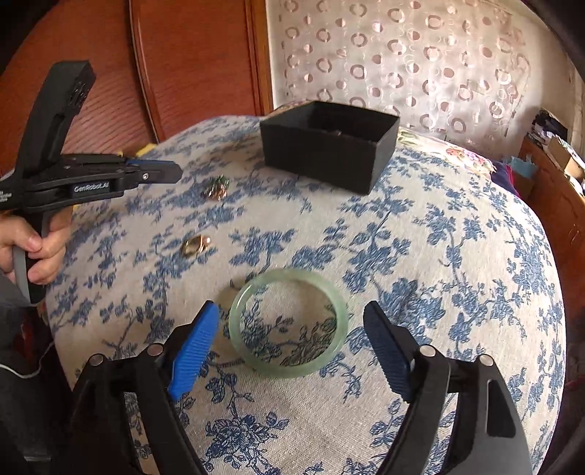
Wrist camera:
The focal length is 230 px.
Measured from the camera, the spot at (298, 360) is 0.12 m away.
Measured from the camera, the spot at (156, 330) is 0.13 m away.
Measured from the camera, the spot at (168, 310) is 0.14 m away.
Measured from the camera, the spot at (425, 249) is 0.16 m away.
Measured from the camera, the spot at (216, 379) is 0.11 m away.
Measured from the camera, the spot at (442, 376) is 0.05 m away.
